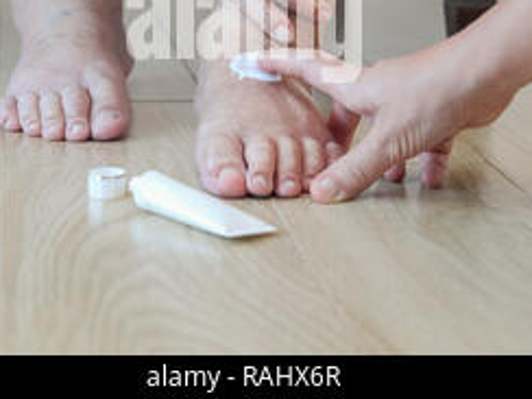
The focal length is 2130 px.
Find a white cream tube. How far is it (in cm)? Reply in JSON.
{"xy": [192, 208], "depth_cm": 141.6}
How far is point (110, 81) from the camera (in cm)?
165.7
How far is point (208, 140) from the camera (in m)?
1.525
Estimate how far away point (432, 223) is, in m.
1.443
